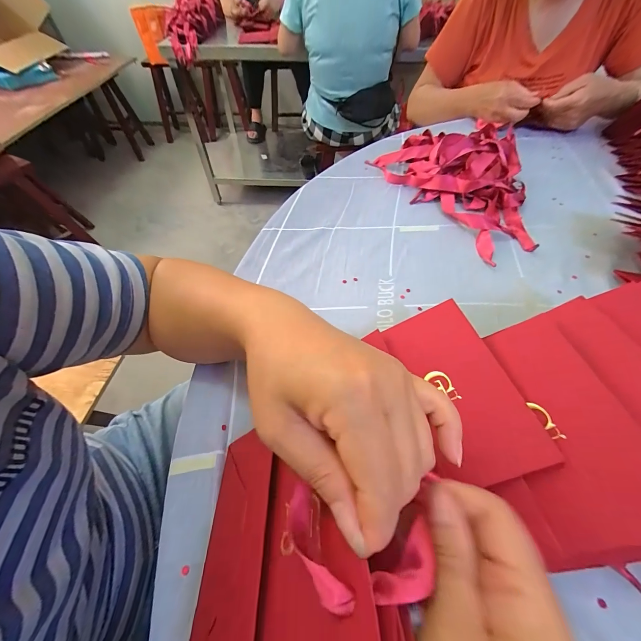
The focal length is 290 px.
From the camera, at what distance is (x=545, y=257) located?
15.18 inches

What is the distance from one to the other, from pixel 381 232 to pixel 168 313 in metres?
0.305

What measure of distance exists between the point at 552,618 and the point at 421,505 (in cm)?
5.5

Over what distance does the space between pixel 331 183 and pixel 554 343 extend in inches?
16.86

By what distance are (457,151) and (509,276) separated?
0.793 feet

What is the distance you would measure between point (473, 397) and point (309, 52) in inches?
57.17

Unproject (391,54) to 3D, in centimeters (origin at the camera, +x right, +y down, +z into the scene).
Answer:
(26.7, -99.1, 105.8)

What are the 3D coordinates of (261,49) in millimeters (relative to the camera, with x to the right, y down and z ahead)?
(-285, -1325, 1400)

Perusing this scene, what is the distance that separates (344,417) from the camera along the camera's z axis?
0.373 ft

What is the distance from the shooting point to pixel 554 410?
194 millimetres

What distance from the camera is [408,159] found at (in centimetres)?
51.1

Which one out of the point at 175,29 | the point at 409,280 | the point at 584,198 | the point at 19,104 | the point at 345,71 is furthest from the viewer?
the point at 19,104

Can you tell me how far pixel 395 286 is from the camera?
35.4 centimetres

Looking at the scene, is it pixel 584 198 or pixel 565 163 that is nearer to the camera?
pixel 584 198

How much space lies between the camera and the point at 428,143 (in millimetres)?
499

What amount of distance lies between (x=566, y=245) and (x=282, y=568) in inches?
19.72

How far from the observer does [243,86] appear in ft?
7.253

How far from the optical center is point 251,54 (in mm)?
1397

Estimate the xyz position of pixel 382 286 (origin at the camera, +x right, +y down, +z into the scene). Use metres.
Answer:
(0.078, -0.042, 0.355)

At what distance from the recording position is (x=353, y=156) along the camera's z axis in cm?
56.1

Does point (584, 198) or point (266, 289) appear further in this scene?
point (584, 198)

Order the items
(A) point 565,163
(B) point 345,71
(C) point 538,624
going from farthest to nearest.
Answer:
(B) point 345,71, (A) point 565,163, (C) point 538,624

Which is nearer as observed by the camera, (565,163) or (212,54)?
(565,163)
